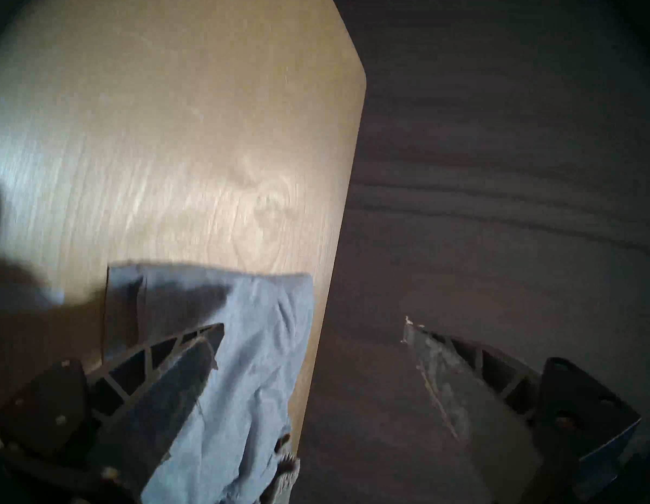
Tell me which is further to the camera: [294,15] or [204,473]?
[294,15]

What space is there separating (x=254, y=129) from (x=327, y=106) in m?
0.14

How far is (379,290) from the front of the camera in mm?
898

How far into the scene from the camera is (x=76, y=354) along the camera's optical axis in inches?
4.32

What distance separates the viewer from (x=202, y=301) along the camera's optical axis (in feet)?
0.51

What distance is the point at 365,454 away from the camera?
0.83 metres

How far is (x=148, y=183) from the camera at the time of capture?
13.8cm

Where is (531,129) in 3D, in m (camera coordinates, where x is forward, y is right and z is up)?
(0.752, 0.670, 0.397)

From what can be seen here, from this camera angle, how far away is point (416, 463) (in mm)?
761

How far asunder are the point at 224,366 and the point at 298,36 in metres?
0.30

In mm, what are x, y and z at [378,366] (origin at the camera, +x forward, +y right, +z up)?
(868, 181, -385)

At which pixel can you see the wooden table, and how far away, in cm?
(203, 138), 16.6 cm

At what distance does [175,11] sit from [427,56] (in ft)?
3.57

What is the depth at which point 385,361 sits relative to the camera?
862mm

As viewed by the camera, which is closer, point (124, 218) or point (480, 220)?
point (124, 218)

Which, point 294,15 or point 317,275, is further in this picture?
point 317,275

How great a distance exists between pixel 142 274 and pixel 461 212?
88.3 cm

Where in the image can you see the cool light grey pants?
(255,344)

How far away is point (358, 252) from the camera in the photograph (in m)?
0.94
